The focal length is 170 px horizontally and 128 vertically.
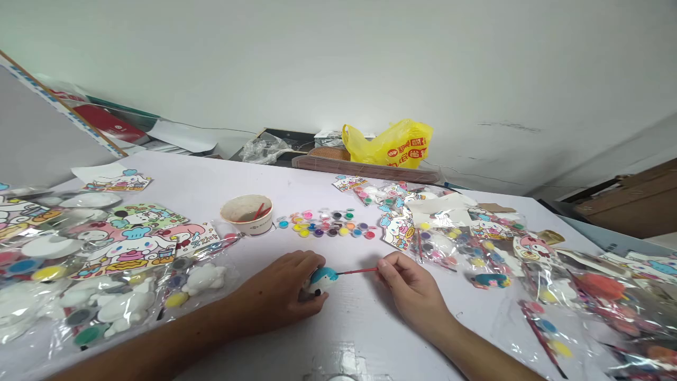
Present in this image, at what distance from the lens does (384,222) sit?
353 millimetres

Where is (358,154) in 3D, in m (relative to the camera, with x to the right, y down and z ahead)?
(0.088, -0.160, 0.584)

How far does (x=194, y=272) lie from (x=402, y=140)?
2.162 feet

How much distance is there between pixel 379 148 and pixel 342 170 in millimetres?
189

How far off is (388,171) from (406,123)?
0.870 ft

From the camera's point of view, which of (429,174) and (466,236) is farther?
(429,174)

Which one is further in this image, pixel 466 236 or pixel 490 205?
pixel 490 205

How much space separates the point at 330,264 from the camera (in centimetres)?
27.3

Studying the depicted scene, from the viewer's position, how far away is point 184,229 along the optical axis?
261 mm

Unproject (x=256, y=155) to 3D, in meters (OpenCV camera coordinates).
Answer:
(-0.297, -0.169, 0.637)

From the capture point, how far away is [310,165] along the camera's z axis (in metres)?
0.47

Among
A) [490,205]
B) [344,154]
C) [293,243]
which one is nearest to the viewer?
[293,243]

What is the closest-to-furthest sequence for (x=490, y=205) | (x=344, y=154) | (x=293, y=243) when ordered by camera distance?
(x=293, y=243) → (x=490, y=205) → (x=344, y=154)

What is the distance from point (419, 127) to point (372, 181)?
30.7 cm

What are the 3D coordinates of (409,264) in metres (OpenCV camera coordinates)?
(0.100, 0.132, 0.220)

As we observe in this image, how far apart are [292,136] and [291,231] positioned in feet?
2.48

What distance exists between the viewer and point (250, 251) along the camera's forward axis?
272 millimetres

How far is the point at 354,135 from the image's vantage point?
23.13 inches

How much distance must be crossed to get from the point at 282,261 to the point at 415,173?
1.379ft

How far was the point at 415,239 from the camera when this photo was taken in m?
0.33

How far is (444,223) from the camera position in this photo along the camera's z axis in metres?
0.33

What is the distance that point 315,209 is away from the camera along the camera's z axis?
0.38 m
